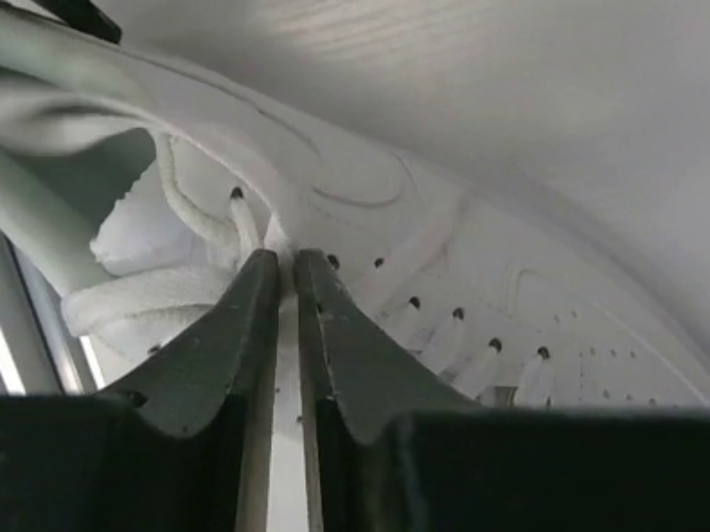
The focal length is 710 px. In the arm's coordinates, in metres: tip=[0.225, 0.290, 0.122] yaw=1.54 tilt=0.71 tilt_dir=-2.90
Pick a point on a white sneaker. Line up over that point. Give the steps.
White sneaker: pixel (504, 306)
Where the gripper would land: (307, 239)
Gap right in the image ≈ 0.049 m
Gap up in the image ≈ -0.030 m
Image right, in the arm's axes = (cos(yaw), sin(yaw)) = (cos(1.54), sin(1.54)) = (0.031, 1.000)
Image up, in the arm's axes = (-sin(yaw), cos(yaw)) = (-1.000, 0.031)
Move = gap right * image right + gap up * image up = 0.049 * (0.031, 1.000) + (-0.030) * (-1.000, 0.031) = (0.032, 0.048) m
Goal = tip + move = (0.225, 0.290) + (0.032, 0.048) = (0.257, 0.338) m
Length of the move = sqrt(0.032^2 + 0.048^2) = 0.058 m
Lined up already (within 0.02 m)? 0.058 >= 0.02, so no
